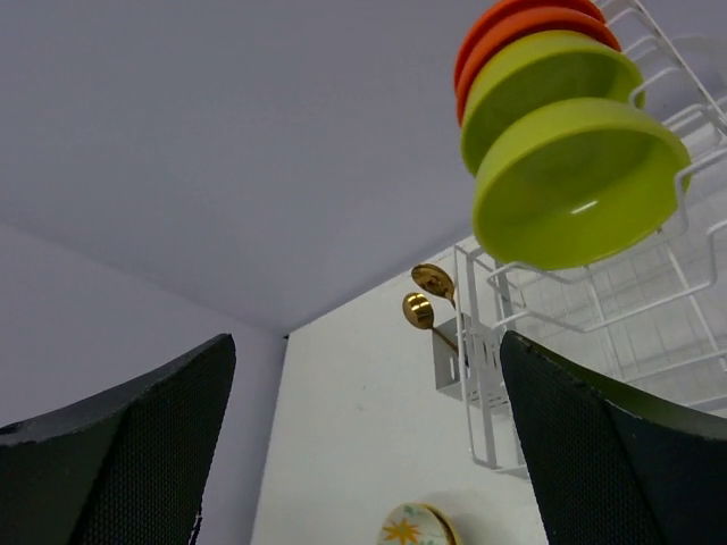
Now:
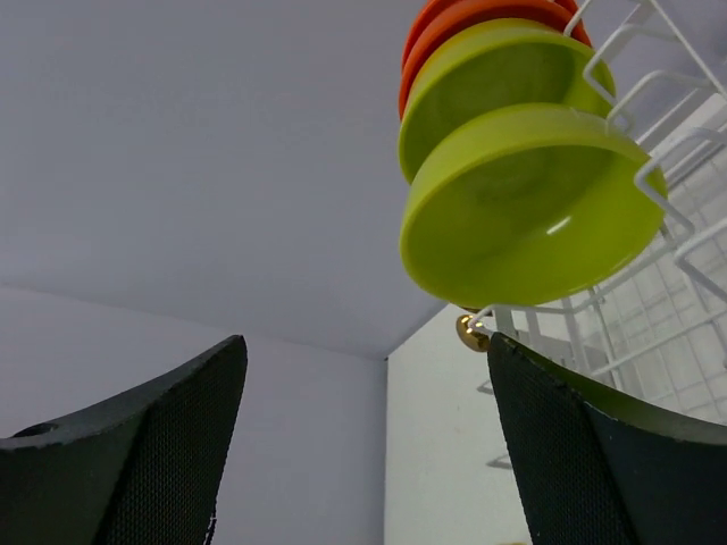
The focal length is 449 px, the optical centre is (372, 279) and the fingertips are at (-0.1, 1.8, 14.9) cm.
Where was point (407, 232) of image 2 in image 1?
[484, 195]
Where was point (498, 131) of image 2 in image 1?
[573, 114]
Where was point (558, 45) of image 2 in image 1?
[611, 58]
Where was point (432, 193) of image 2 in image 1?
[514, 161]
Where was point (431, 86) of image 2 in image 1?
[507, 77]
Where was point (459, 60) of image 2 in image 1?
[533, 59]
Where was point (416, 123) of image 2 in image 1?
[485, 107]
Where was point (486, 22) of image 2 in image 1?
[549, 31]
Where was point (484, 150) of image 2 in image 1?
[562, 129]
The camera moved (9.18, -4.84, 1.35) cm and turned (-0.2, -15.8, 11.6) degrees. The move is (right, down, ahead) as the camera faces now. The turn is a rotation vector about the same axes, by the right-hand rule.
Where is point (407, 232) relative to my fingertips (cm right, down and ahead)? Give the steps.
In image 1: (484, 195)
Lens distortion: small
Without the rotation = (484, 195) rotated by (0.2, 15.8, -11.6) degrees = (606, 147)
Shift in x = 606 - 407 = 199 px
Pixels from centre = 606 - 372 = 234 px
Depth = (focal length * move right - pixels from centre * move ahead) / shift = (449 * 9.18 - 234 * 1.35) / 199 = (4121.82 - 315.9) / 199 = 3805.92 / 199 = 19.1 cm
Right of the camera = (x - centre x) * depth / focal length = (407 - 372) * 19.1 / 449 = 1.5 cm
Down from the camera = (y - centre y) * depth / focal length = (232 - 279) * 19.1 / 449 = -2.0 cm
From the fingertips = (right, down, depth) - fingertips = (1.5, -2.0, 19.1) - (-0.1, 1.8, 14.9) = (1.6, -3.8, 4.2) cm
Between the fingers? no
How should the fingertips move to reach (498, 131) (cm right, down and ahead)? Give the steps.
In image 1: (573, 114)
Lens distortion: small
Without the rotation = (573, 114) rotated by (0.2, 15.8, -11.6) degrees = (699, 26)
Shift in x = 699 - 498 = 201 px
Pixels from centre = 699 - 372 = 327 px
Depth = (focal length * move right - pixels from centre * move ahead) / shift = (449 * 9.18 - 327 * 1.35) / 201 = (4121.82 - 441.45) / 201 = 3680.37 / 201 = 18.3 cm
Right of the camera = (x - centre x) * depth / focal length = (498 - 372) * 18.3 / 449 = 5.1 cm
Down from the camera = (y - centre y) * depth / focal length = (131 - 279) * 18.3 / 449 = -6.0 cm
From the fingertips = (right, down, depth) - fingertips = (5.1, -6.0, 18.3) - (-0.1, 1.8, 14.9) = (5.2, -7.8, 3.4) cm
Between the fingers? no
